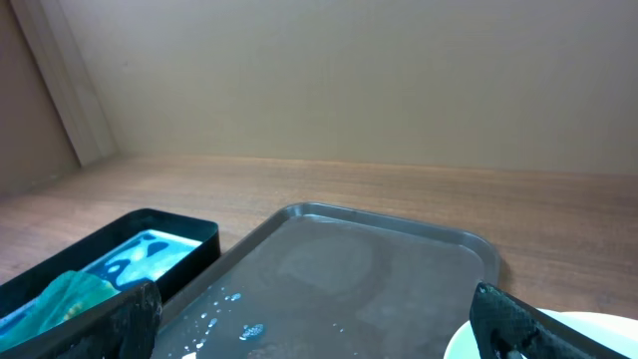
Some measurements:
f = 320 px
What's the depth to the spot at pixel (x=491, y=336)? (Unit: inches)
About 3.3 inches.
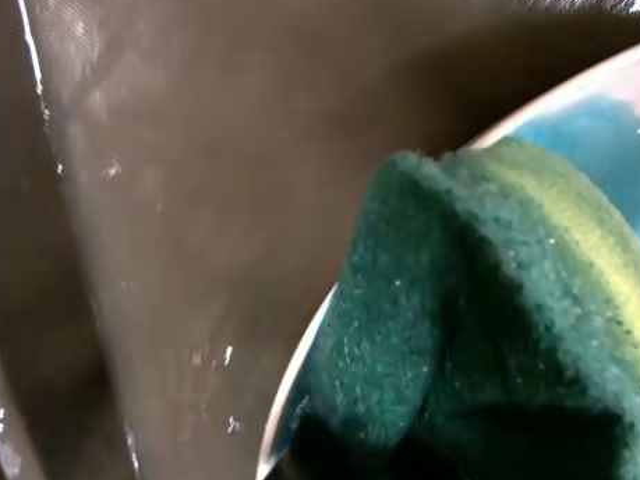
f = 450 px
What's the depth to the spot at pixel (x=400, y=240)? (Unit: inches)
About 2.8 inches.
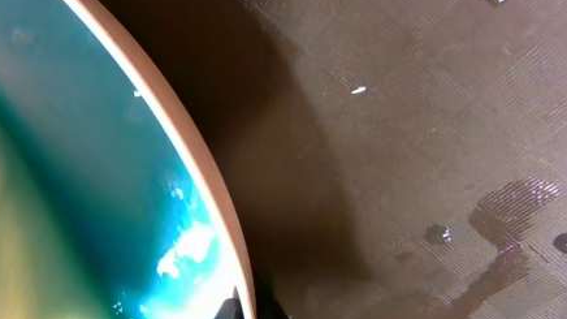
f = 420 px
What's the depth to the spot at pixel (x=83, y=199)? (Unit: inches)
About 3.8 inches.
